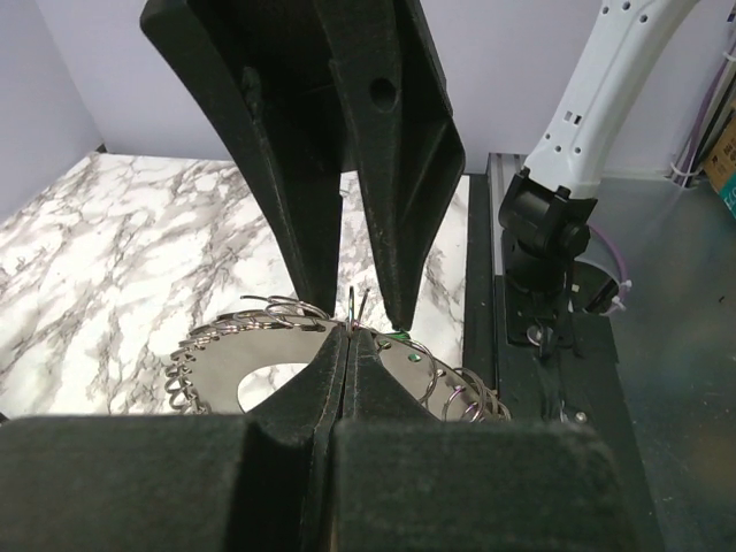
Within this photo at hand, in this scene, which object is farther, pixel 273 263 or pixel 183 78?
pixel 273 263

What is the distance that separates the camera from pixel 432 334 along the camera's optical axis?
0.51m

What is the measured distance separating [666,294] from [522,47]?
1.292ft

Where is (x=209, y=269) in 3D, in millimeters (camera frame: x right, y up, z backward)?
(-214, 16, -598)

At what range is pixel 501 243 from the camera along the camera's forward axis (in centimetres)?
60.3

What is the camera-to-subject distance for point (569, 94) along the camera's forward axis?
0.41 metres

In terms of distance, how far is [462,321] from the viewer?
0.52 m

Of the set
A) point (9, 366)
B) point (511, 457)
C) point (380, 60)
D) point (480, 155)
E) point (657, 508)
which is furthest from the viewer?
point (480, 155)

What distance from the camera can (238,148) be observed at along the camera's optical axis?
156 mm

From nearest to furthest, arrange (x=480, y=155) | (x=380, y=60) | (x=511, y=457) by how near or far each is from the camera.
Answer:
(x=511, y=457) → (x=380, y=60) → (x=480, y=155)

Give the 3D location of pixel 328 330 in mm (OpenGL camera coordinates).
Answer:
(-14, -17, -152)

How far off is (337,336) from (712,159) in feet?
2.52

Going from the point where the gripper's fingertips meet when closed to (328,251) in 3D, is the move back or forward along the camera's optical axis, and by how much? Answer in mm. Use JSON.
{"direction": "forward", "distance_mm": 29}

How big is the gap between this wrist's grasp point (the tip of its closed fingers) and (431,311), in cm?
39.3

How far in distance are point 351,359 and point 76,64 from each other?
0.93 metres

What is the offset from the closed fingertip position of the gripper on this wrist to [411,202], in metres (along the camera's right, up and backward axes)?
(0.021, 0.048, -0.017)

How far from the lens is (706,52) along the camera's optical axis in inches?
23.69

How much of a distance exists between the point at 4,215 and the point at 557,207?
800 mm

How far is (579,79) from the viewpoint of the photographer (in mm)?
399

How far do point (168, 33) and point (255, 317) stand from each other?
92 mm

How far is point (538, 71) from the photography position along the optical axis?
2.180 feet

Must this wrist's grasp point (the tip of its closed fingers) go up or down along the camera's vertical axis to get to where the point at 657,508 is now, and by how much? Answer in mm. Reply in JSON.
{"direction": "down", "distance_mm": 170}

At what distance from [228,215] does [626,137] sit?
62.8cm

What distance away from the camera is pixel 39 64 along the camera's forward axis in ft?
2.40

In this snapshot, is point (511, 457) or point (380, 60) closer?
point (511, 457)

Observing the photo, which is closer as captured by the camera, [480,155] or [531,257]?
[531,257]

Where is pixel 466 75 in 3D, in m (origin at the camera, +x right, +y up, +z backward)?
(0.146, 0.315, -0.685)
